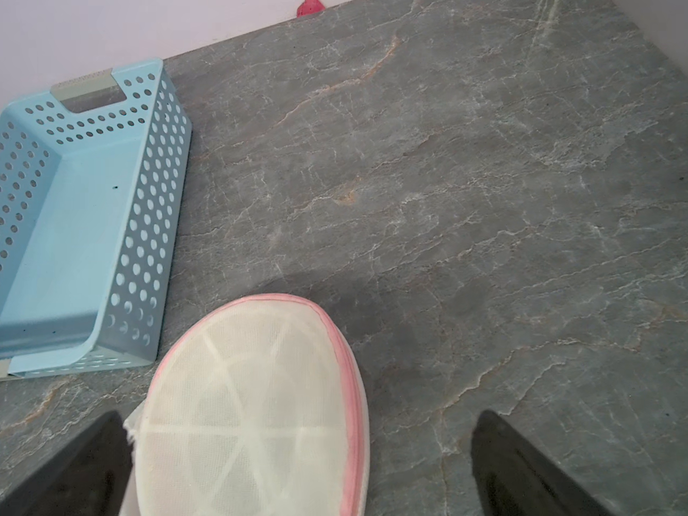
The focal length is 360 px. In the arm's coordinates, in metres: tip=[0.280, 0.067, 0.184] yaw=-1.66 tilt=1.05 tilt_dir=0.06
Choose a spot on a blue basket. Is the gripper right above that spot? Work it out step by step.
Blue basket: pixel (136, 262)
Where the gripper would land: (349, 456)
Error right in the picture ≈ -0.164 m
Error up in the picture ≈ 0.127 m
Picture right, in the arm's axes = (cos(yaw), sin(yaw)) = (cos(-1.66), sin(-1.66)) = (-0.089, -0.996)
Picture up, in the arm's axes = (-sin(yaw), cos(yaw)) = (0.996, -0.089)
Move = error right × picture right + error up × picture up = -0.164 × (-0.089, -0.996) + 0.127 × (0.996, -0.089) = (0.141, 0.152) m
Target = tip + move = (0.280, 0.067) + (0.141, 0.152) = (0.421, 0.219) m
Length of the move = √(0.141² + 0.152²) = 0.207 m
Lined up (within 0.02 m)? 0.207 ≥ 0.02, so no
